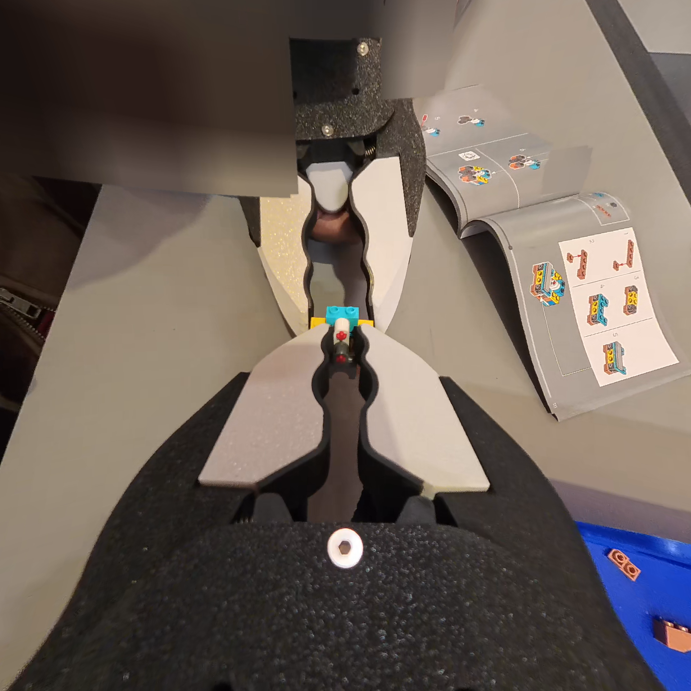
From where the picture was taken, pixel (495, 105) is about 32 centimeters away.
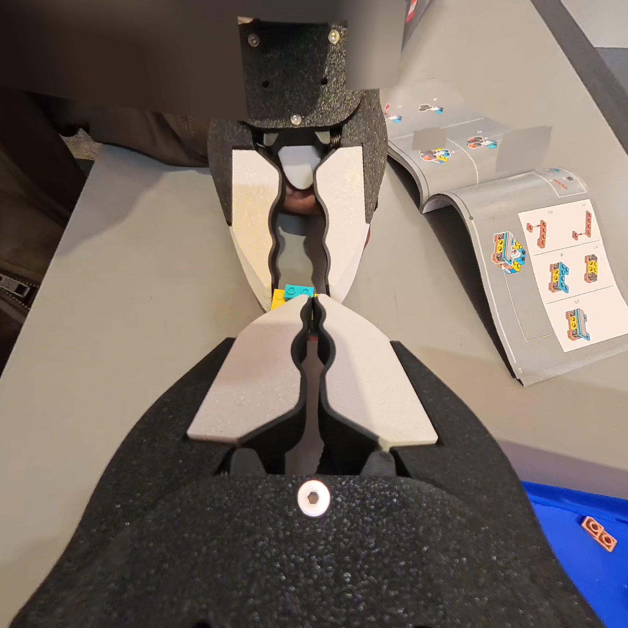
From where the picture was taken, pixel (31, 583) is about 15 centimeters away.
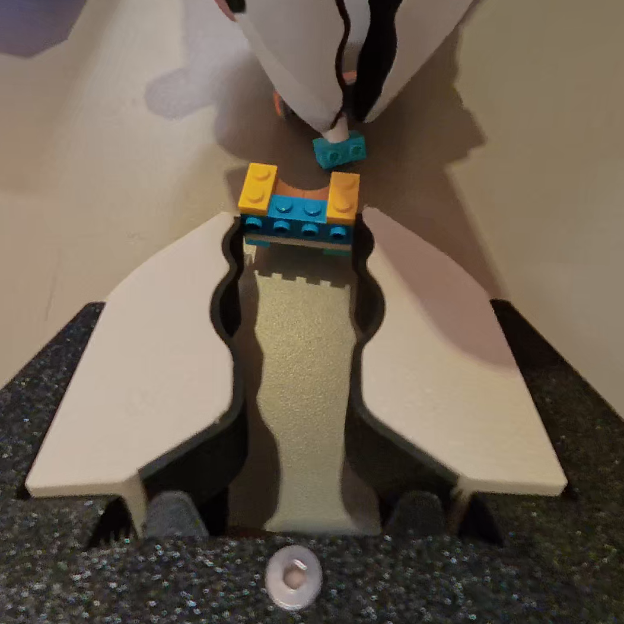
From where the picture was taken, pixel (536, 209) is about 17 centimeters away.
